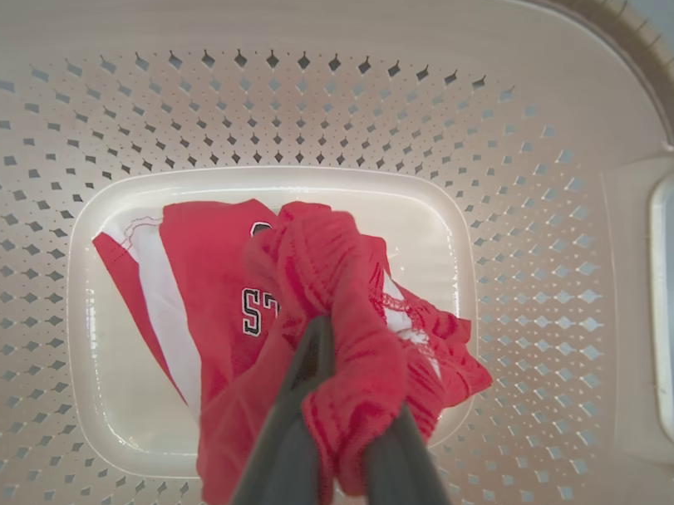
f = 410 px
### Estimate the camera's range to point column 418, row 213.
22.6cm

### what is distance of point column 70, row 42 to the camera
12.0cm

### Distance from point column 282, row 31 to point column 514, row 224?
11.8cm

### how far is point column 185, row 387 from point column 418, row 213 in real life
15.1cm

### Taking depth into account, what's the distance between point column 465, row 298 and point column 70, row 42?
19.7cm

